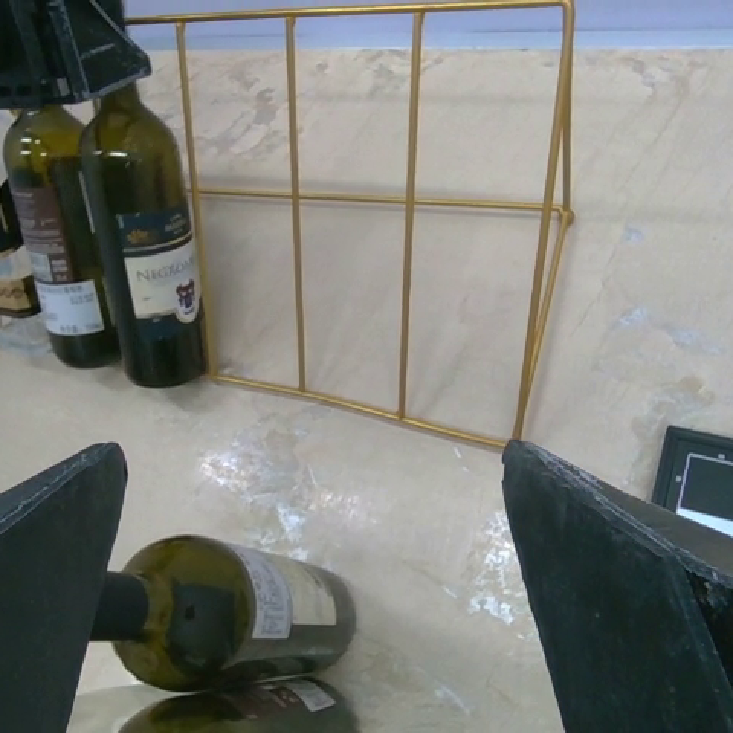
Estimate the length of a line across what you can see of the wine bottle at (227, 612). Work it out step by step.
Actual span ≈ 6.5 cm
Endpoints: (209, 687), (243, 549)
Span in pixels = √((243 - 209)² + (687 - 549)²) = 142 px
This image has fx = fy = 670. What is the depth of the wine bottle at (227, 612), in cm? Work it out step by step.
Depth = focal length × actual span / span in pixels = 670 × 6.5 / 142 = 30.7 cm
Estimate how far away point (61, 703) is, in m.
0.10
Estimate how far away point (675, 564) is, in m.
0.09
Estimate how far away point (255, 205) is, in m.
0.64
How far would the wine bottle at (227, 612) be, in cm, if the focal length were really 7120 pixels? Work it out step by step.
Depth = focal length × actual span / span in pixels = 7120 × 6.5 / 142 = 325.9 cm
